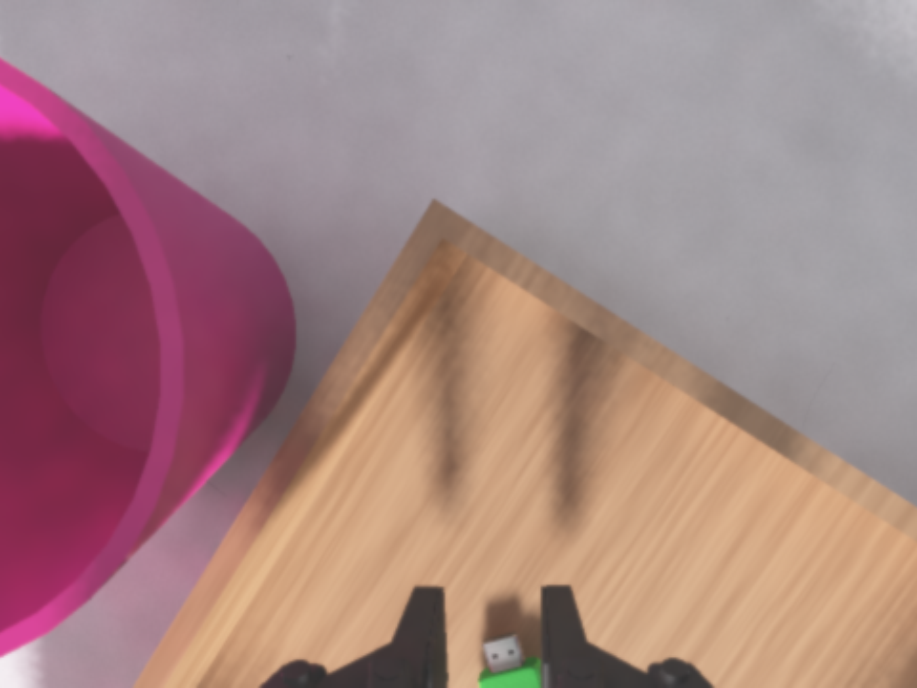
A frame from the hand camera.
> side-to-side offset of the cup seen at (58, 352) from fingertips
98 millimetres to the left
> What is the Euclidean distance from the gripper fingertips to the surface at (386, 205)?
92 millimetres
> What distance lies between the surface at (50, 23) and the tips of the gripper?
163 millimetres
